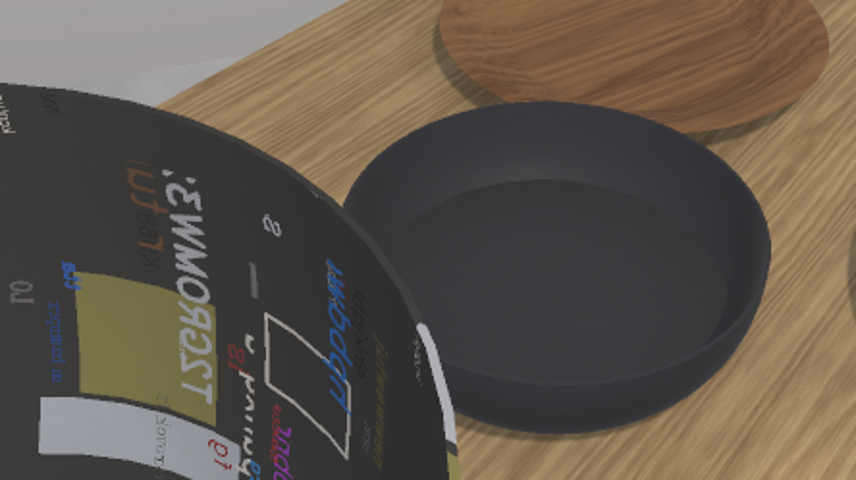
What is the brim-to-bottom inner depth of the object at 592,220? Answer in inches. 1
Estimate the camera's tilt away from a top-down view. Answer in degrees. 49
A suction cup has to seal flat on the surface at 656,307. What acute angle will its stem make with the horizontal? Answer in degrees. 90
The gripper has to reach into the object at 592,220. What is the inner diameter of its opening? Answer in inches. 5
